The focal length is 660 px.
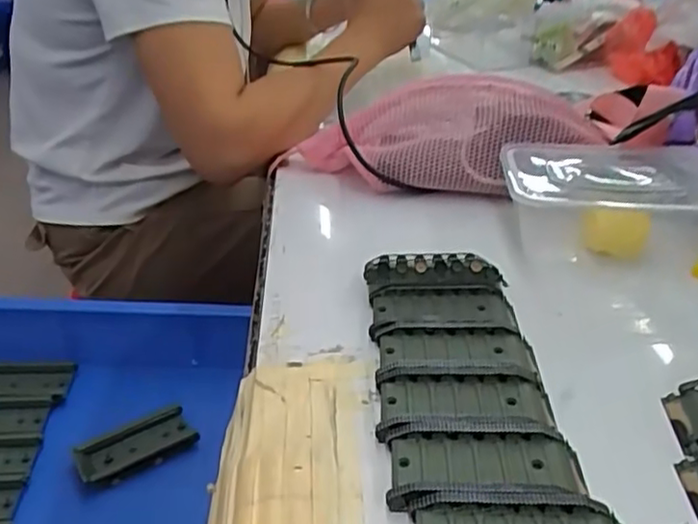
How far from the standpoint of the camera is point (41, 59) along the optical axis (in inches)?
30.64

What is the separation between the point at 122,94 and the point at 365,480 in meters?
0.555

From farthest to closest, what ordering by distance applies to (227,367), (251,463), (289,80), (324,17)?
(324,17) → (289,80) → (227,367) → (251,463)

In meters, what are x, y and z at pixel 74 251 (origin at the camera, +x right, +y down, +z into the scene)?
(-0.364, -0.013, 0.871)

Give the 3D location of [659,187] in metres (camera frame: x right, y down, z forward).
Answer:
(0.231, -0.056, 0.495)

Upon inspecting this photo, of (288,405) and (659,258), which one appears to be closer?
(288,405)

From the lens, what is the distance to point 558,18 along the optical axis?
3.109 ft

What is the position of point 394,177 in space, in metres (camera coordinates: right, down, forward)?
(0.041, -0.077, 0.605)

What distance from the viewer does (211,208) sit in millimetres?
854

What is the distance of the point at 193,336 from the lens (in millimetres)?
637

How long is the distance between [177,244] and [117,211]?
0.088 m

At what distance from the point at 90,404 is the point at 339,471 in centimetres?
35.5

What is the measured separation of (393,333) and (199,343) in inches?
11.12

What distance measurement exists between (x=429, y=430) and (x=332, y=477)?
0.056 m

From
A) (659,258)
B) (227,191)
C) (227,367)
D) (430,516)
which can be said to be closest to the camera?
(430,516)

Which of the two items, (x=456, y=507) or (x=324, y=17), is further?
(x=324, y=17)

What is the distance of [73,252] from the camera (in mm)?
872

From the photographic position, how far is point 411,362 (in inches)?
15.33

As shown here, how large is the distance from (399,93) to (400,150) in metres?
0.056

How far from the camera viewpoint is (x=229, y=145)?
75.1cm

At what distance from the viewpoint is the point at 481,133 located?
1.897 feet

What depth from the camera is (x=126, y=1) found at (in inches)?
24.55

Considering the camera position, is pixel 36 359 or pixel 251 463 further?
pixel 36 359
